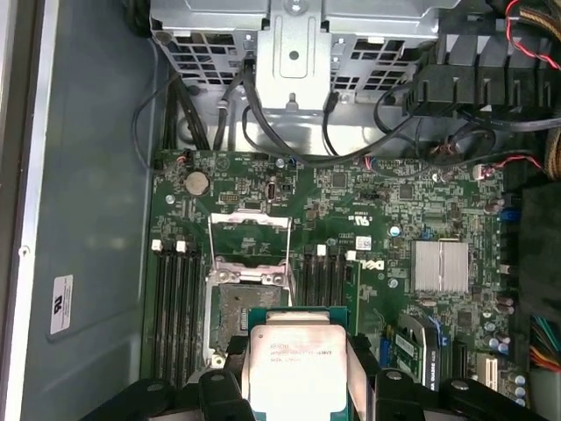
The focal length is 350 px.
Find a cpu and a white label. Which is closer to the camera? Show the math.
Cpu: pixel (298, 360), depth ≈ 15.2 cm
White label: pixel (60, 303), depth ≈ 18.9 cm
Compare the depths: 15.2 < 18.9
Closer to the camera: cpu
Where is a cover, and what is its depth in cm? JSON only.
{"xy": [250, 217], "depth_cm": 29.3}
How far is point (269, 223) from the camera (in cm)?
30.0
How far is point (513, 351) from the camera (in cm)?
28.2
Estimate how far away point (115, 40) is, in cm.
23.3
